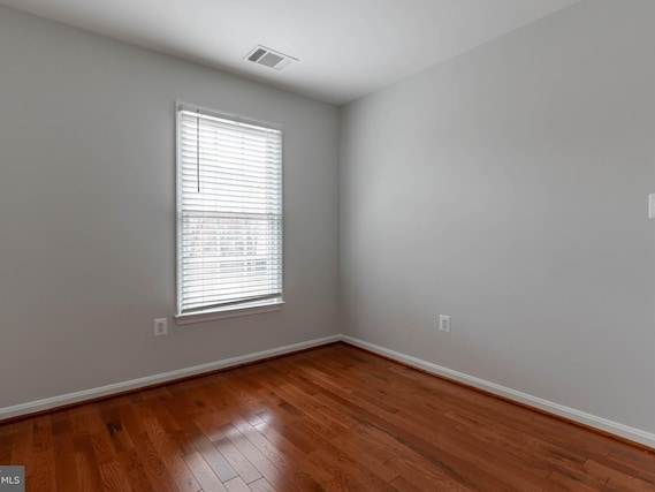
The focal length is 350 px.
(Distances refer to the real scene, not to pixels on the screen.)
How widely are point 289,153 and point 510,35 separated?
76.8 inches

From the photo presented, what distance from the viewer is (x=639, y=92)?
6.54ft

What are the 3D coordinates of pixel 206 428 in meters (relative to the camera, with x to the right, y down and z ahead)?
(-0.72, 1.08, 2.07)

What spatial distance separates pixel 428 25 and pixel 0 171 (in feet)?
9.39

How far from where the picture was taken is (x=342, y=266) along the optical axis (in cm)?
385

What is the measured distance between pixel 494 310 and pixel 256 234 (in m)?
2.02

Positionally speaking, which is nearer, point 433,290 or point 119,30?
point 119,30

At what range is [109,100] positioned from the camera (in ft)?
8.00

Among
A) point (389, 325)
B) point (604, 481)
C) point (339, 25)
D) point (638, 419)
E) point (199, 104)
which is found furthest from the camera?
point (389, 325)

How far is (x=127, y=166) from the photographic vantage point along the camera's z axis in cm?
251

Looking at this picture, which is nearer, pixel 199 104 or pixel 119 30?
pixel 119 30

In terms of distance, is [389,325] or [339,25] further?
[389,325]

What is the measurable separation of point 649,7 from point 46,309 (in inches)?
154

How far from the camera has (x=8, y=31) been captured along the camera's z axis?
2088mm

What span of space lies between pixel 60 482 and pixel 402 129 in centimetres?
330

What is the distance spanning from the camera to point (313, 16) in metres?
2.27

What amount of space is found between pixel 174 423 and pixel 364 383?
1.39 m

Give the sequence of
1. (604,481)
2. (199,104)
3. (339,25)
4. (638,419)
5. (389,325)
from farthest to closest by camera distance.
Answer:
1. (389,325)
2. (199,104)
3. (339,25)
4. (638,419)
5. (604,481)

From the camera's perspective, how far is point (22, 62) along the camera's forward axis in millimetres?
2129

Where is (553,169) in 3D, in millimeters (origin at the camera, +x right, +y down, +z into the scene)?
(1428, -482, 2311)

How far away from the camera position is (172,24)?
91.0 inches

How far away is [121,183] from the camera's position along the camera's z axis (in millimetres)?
2483

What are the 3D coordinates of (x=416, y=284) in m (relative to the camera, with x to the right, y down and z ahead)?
(0.77, 0.33, 3.13)
